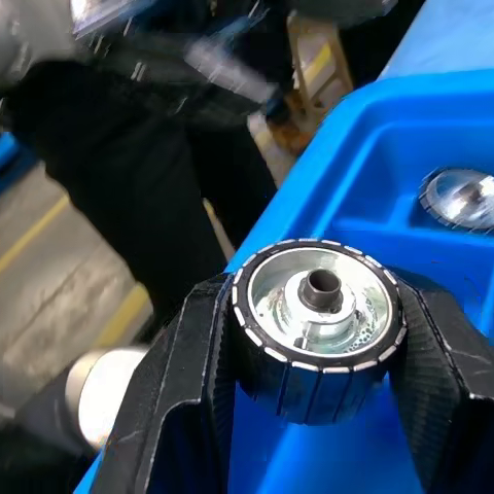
estimated depth of the metal roller @ (318,308) - 3 in
